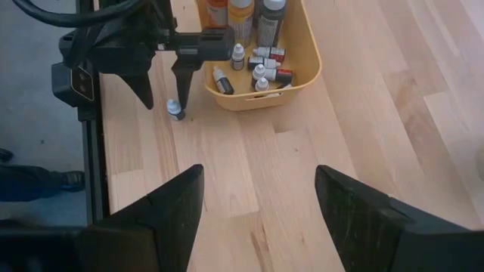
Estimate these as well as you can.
How far is the bottle @ column 176, row 111 displaced sideways from the gripper fingers in centimetres?
=> 10 cm left.
How far is the yellow tray @ column 302, row 72 displaced sideways from the gripper fingers in centimetres?
=> 7 cm right.
For the gripper to line up with the yellow tray @ column 302, row 72, what vertical move in the gripper's own frame is needed in centimetres?
=> 2 cm up.
Along the gripper's forward direction, how far do the fingertips have left to the yellow tray @ column 302, row 72 in centimetres?
=> 25 cm.
How far ahead of the fingertips, in the direction they point, is the bottle @ column 176, row 111 in centimetres?
=> 22 cm.
